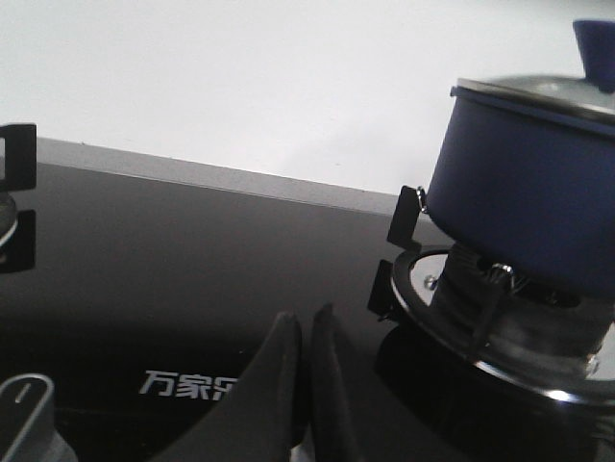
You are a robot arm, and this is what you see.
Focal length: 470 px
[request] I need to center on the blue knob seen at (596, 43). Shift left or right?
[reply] right
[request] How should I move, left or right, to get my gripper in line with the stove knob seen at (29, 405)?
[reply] left
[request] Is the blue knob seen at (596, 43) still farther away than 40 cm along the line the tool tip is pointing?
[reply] nope
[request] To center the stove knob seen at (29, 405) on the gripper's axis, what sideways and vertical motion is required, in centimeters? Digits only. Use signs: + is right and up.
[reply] [-8.1, -3.0]
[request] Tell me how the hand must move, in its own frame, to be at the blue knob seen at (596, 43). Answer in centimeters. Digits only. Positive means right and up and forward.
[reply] [16.5, 6.6, 18.5]
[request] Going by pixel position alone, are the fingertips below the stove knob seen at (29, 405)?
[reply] nope
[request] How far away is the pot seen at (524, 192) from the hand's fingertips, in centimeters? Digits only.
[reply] 17.5
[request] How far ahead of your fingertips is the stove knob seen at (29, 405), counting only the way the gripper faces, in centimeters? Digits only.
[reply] 1.5
